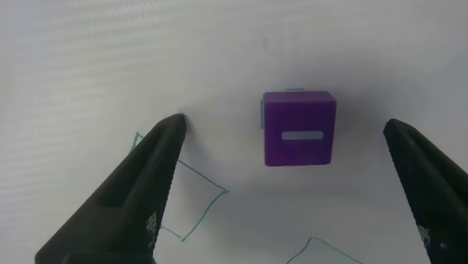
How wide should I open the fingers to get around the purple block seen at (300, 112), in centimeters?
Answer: Something like 2.9cm.
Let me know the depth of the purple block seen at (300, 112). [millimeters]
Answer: About 110mm from the camera.
